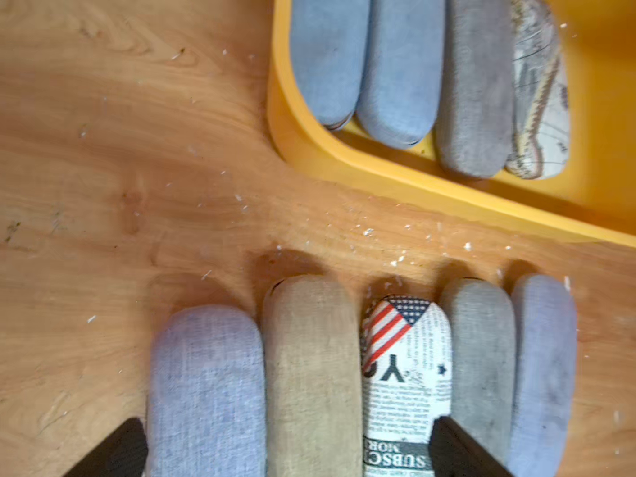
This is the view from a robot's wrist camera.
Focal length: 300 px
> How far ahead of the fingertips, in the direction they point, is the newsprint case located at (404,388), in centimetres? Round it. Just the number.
8
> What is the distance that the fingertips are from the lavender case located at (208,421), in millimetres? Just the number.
80
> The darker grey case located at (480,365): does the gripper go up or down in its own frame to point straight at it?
down
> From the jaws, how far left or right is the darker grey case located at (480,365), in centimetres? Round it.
right 14
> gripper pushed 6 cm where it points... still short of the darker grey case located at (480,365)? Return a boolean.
True
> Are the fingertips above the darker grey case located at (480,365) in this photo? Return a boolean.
False
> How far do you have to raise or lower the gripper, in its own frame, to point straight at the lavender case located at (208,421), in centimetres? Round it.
down 5
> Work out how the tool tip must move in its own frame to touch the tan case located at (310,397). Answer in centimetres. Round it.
right 2, down 5, forward 6
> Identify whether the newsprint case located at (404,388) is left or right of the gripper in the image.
right
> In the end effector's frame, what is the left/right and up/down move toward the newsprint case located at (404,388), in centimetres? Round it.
right 8, down 7
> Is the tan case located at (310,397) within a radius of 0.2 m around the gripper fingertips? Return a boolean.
True
